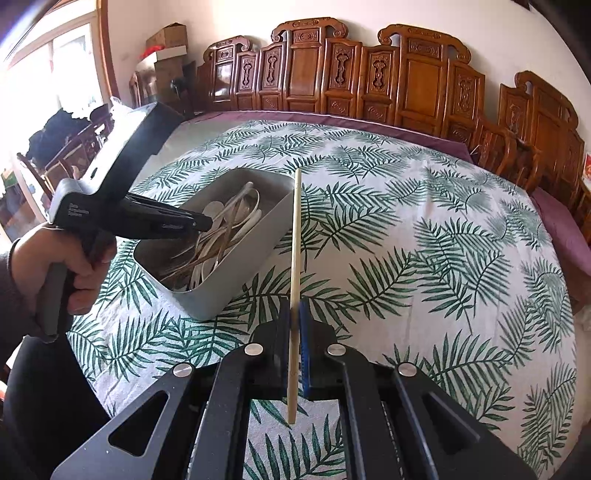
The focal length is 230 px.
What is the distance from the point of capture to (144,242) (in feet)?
0.739

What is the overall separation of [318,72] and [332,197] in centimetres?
117.9

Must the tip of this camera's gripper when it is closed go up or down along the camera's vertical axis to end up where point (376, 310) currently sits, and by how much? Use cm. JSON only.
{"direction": "down", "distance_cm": 2.4}

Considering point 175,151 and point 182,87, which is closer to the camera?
point 175,151

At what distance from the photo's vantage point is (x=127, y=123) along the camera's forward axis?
0.411ft

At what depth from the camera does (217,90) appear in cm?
141.0

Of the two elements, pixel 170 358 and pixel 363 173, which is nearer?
pixel 170 358

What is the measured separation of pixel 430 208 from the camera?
318 millimetres

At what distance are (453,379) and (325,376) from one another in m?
0.175

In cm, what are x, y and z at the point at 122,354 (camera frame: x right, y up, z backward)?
(-18.9, -11.6, -17.7)

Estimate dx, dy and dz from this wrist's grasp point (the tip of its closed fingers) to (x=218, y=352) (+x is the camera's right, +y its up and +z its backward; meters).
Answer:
(-0.072, -0.059, -0.058)

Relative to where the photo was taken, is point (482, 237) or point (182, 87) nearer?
point (482, 237)

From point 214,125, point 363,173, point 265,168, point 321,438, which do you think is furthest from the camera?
point 214,125

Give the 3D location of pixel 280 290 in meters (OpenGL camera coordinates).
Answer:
(-0.014, -0.043, -0.234)

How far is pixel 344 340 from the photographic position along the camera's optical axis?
0.191m

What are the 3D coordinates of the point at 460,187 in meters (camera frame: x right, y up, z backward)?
(0.342, 0.127, -0.365)

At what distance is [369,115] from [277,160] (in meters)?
0.915

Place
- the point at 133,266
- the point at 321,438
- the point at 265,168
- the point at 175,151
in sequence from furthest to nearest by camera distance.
1. the point at 175,151
2. the point at 265,168
3. the point at 133,266
4. the point at 321,438

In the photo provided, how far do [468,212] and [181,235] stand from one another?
426 millimetres

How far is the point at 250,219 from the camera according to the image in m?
0.291

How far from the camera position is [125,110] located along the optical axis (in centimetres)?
125.1

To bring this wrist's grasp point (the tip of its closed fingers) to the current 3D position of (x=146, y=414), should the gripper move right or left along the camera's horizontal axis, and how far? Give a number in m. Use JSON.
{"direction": "left", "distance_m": 0.046}

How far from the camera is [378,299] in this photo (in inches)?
8.58

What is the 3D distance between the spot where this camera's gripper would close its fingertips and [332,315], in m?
0.093

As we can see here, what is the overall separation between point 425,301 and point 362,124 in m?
1.023

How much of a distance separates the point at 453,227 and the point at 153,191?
56.9 cm

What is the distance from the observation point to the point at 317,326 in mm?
95
